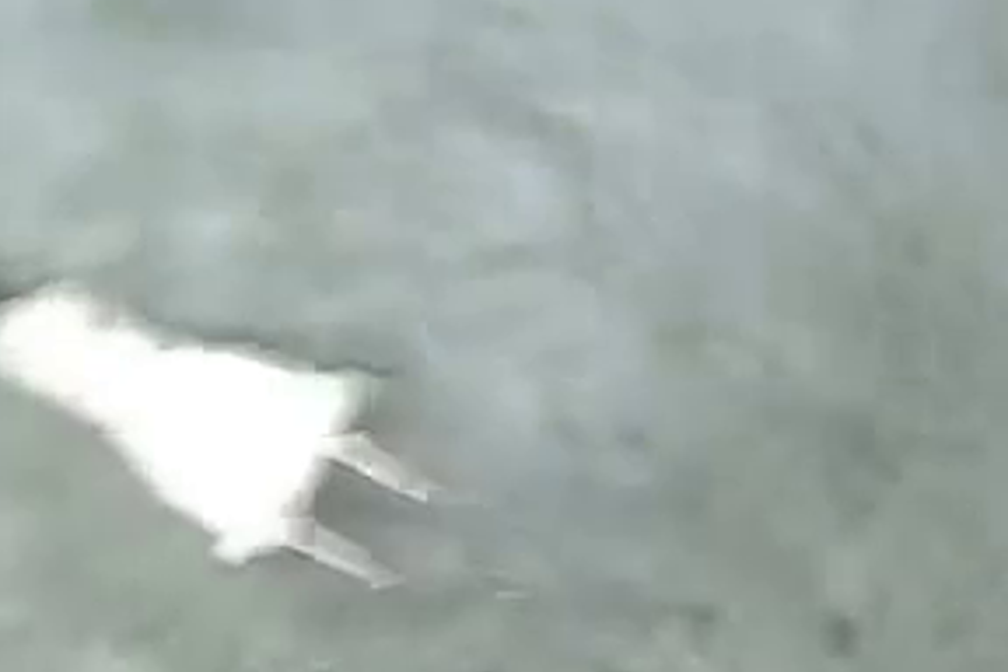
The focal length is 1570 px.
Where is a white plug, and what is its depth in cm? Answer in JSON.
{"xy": [229, 428], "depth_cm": 19.5}
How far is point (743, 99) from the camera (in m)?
0.19
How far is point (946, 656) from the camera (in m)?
0.22
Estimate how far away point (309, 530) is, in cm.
20.1
